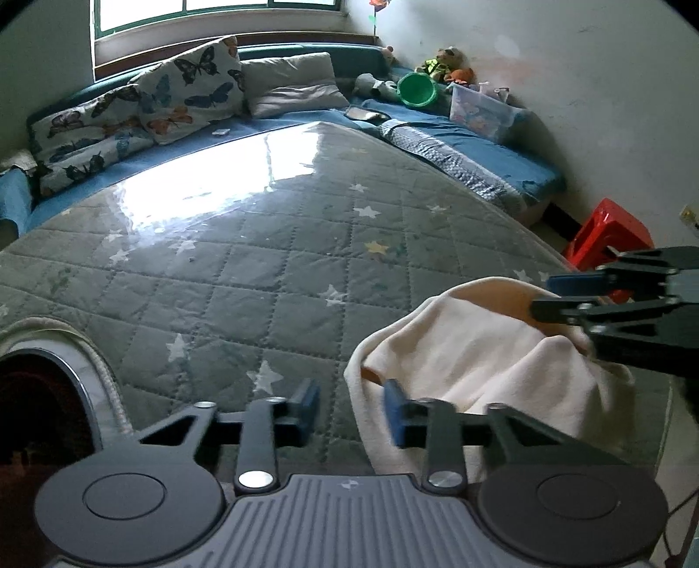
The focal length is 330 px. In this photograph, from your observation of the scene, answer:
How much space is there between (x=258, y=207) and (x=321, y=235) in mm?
84

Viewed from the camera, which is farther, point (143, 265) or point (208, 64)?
point (208, 64)

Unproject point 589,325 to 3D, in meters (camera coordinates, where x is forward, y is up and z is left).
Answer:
(0.153, -0.011, -0.139)

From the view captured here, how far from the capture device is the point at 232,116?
1403mm

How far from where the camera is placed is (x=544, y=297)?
0.681ft

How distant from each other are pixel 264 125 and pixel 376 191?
1.265 m

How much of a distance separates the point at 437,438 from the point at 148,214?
0.370 meters

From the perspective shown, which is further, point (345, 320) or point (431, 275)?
point (431, 275)

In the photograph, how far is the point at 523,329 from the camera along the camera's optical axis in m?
0.183

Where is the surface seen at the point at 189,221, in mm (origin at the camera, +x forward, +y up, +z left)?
(304, 90, 171)

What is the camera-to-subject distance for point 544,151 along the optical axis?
5.006 ft

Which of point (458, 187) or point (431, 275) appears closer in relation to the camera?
point (431, 275)

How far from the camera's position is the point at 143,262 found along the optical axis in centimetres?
26.1

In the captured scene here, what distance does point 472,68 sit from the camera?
158.2 centimetres

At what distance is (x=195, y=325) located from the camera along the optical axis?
22.7 cm

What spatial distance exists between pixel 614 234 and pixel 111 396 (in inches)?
57.62

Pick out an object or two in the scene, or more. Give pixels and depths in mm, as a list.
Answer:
- bench (470,154): 1328 mm

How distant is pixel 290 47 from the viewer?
147.7cm
